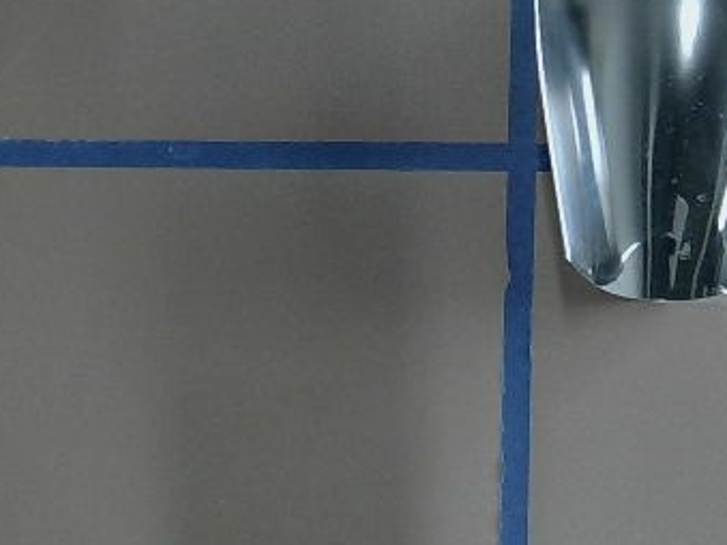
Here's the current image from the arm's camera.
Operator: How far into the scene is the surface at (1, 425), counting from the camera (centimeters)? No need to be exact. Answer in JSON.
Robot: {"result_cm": 38}
